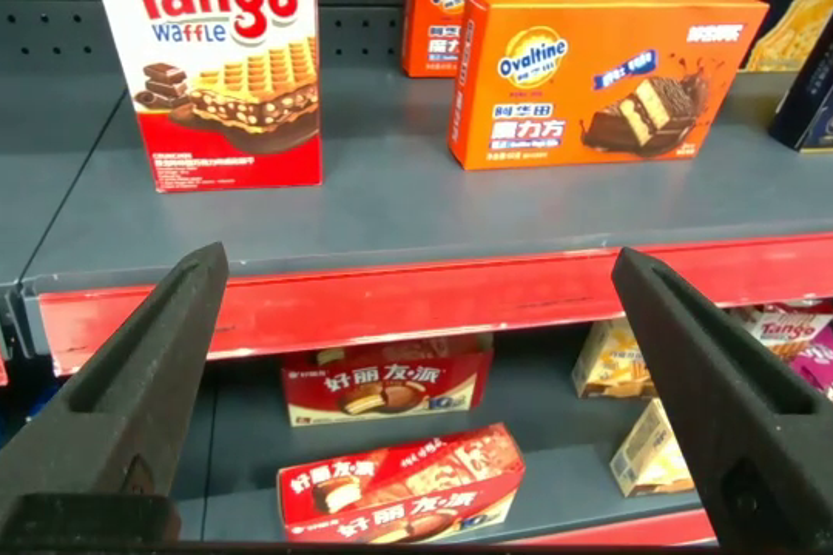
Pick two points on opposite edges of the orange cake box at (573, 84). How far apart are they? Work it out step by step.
Actual size ≈ 17.4 cm
Edge pixels: (457, 84), (730, 84)
Size in pixels = 730 − 457 = 273 px
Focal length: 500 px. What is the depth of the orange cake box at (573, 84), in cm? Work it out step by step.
Depth = focal length × actual size / size in pixels = 500 × 17.4 / 273 = 31.9 cm
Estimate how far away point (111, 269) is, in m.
0.24
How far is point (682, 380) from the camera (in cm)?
9.6
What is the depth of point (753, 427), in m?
0.08
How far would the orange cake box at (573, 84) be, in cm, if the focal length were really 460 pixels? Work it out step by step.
Depth = focal length × actual size / size in pixels = 460 × 17.4 / 273 = 29.3 cm
